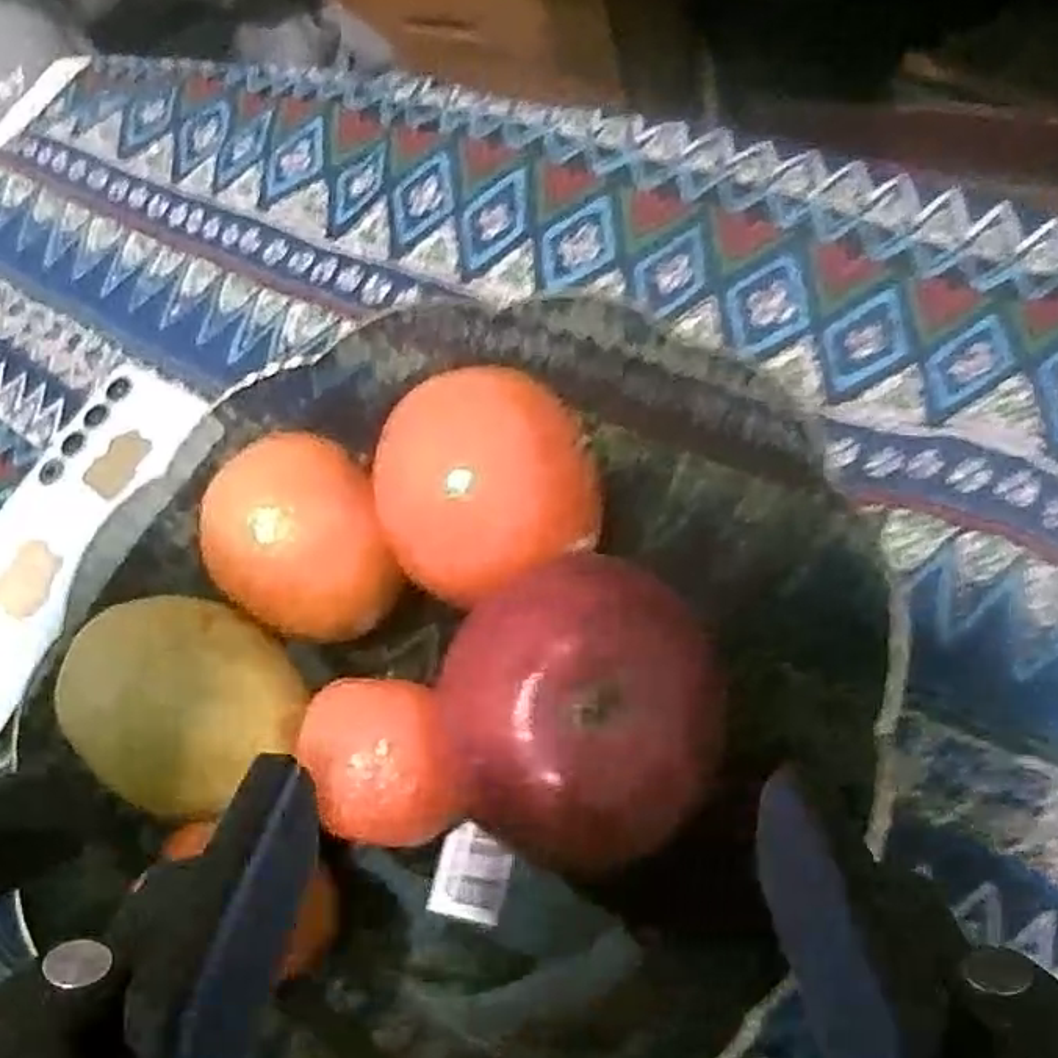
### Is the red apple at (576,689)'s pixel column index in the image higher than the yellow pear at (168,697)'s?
yes

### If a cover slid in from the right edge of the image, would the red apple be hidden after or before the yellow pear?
before

